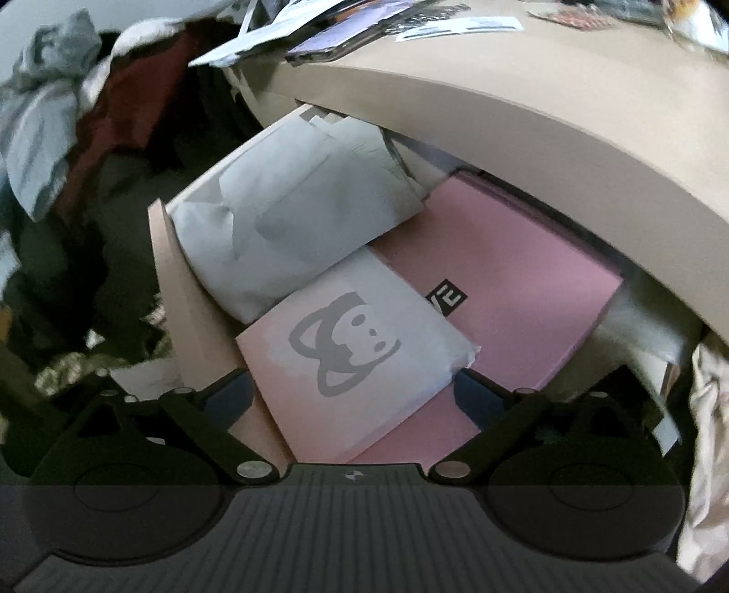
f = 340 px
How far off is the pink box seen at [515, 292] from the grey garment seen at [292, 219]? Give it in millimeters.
138 millimeters.
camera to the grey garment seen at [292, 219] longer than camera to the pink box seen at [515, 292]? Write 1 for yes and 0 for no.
1
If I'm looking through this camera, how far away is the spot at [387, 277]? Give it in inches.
7.0 inches.
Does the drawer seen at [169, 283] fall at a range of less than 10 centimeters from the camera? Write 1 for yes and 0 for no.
0
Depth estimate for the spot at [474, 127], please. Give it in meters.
0.136 meters.
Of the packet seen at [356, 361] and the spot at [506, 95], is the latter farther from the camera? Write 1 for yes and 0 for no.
0
